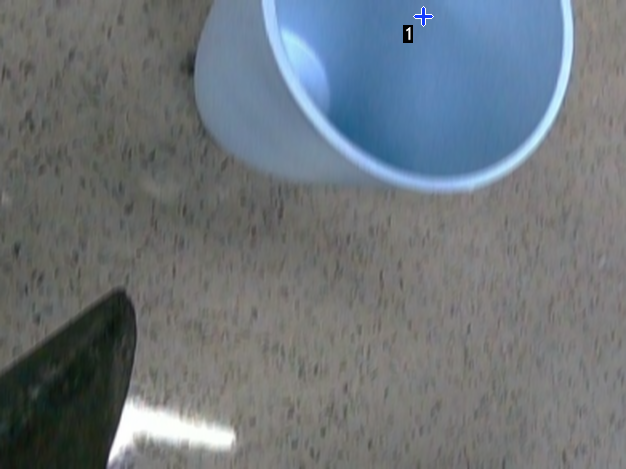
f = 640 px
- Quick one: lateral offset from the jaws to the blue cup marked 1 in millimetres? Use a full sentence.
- The lateral offset of the blue cup marked 1 from the gripper fingertips is 15mm right.
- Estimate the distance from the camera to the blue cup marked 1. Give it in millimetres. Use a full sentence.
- From the viewpoint of this photo, the blue cup marked 1 is 192mm away.
